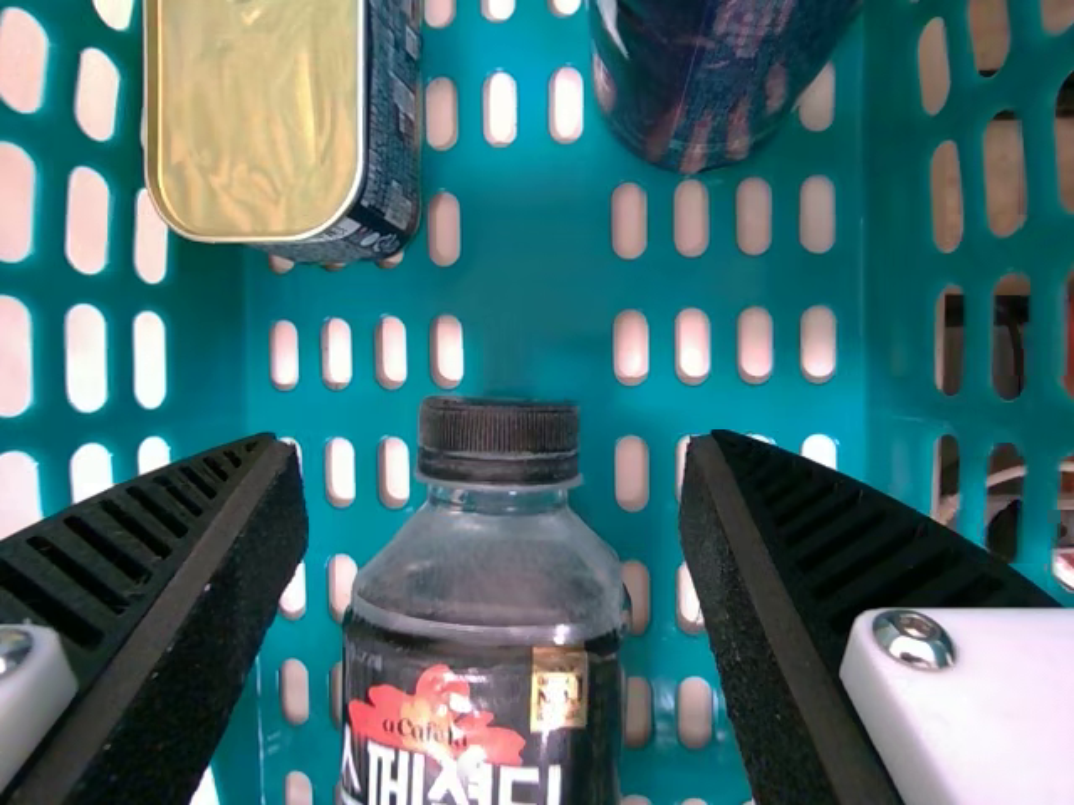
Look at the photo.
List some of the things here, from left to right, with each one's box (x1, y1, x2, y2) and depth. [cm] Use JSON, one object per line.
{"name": "teal plastic basket", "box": [0, 0, 1074, 805], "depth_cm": 17.8}
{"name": "rectangular metal can", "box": [144, 0, 421, 263], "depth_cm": 15.4}
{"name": "plastic coffee bottle", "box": [341, 397, 624, 805], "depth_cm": 13.4}
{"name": "dark blue can", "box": [591, 0, 863, 174], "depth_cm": 13.4}

